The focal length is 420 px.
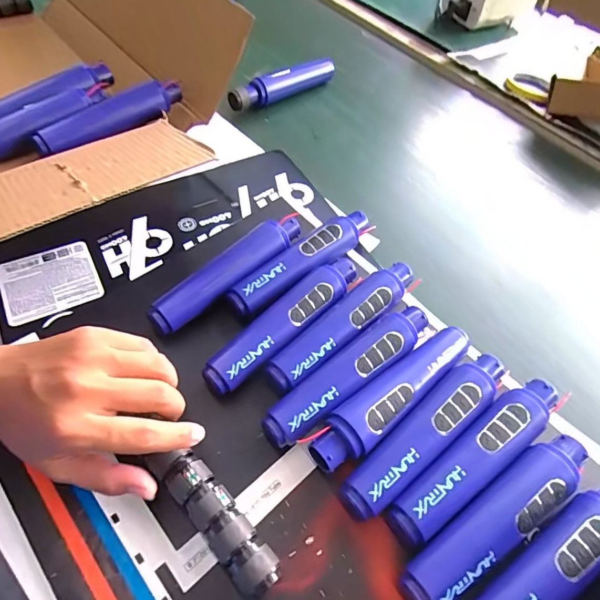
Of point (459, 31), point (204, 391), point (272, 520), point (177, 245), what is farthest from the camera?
point (459, 31)

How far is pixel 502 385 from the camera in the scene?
1.173 feet

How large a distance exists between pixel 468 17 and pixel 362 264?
0.671 meters

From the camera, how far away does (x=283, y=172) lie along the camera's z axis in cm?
52.3

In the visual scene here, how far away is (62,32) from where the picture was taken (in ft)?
2.243

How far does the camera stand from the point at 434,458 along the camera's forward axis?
1.030ft

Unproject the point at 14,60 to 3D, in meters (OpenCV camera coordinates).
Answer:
(-0.434, -0.365, 0.635)

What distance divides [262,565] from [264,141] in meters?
0.510

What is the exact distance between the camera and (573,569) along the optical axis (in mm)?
269

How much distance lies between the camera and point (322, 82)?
671 mm

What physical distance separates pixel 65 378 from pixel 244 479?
15.0cm

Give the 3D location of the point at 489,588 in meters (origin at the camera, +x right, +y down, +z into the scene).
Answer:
(0.125, 0.190, 0.275)

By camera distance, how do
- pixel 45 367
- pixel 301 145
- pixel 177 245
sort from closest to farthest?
pixel 45 367
pixel 177 245
pixel 301 145

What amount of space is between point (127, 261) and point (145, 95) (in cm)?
20.4

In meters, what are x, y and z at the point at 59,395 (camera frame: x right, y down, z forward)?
(-0.143, 0.057, 0.249)

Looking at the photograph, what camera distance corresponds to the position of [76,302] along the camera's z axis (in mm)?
396

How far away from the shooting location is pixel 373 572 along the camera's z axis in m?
0.291

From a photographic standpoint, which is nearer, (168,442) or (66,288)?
(168,442)

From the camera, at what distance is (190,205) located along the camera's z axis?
48.5 centimetres

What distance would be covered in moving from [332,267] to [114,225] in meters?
0.240

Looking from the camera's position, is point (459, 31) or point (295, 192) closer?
point (295, 192)

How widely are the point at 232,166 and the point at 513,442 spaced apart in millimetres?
429

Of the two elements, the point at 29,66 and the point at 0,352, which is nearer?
the point at 0,352
